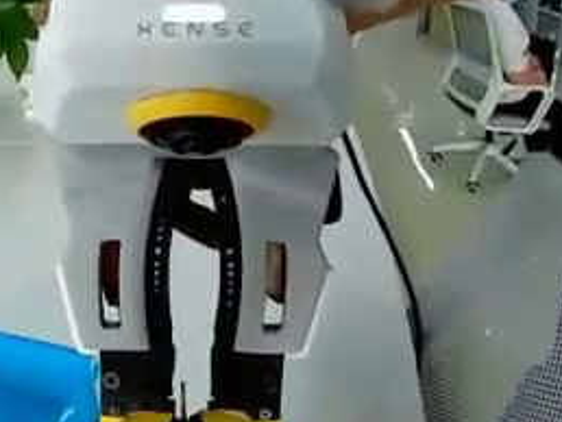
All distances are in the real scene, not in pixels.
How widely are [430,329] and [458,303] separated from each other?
0.032 m

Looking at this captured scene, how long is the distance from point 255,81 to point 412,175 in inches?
94.52

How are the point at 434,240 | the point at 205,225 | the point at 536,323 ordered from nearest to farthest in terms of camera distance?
the point at 205,225 < the point at 536,323 < the point at 434,240

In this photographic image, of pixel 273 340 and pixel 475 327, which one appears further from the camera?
pixel 475 327

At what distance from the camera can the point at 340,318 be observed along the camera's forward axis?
354mm

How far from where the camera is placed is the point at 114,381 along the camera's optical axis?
127 mm

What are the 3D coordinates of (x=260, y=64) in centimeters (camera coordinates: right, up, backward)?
(-0.3, 2.4, -7.4)

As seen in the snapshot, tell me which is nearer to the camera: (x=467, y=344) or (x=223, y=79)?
(x=223, y=79)

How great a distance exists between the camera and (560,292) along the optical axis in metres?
0.253

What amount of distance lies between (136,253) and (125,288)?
0.011 meters

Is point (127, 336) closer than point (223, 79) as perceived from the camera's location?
No

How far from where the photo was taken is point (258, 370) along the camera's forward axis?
13.4 centimetres

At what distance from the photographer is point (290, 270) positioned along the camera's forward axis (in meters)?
0.136

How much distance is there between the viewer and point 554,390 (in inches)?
9.01

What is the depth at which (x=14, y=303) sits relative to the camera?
325 millimetres

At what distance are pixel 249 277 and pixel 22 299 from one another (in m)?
0.287

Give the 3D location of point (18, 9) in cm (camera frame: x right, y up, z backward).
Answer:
(-32.3, 26.3, -47.7)

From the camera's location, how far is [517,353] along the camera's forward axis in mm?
268

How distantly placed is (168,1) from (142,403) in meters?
0.114

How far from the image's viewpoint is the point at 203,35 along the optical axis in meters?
0.070

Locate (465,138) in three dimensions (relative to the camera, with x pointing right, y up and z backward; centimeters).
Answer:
(122.3, 46.1, -283.0)

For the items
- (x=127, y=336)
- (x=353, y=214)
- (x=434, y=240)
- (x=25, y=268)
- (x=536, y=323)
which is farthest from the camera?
(x=434, y=240)
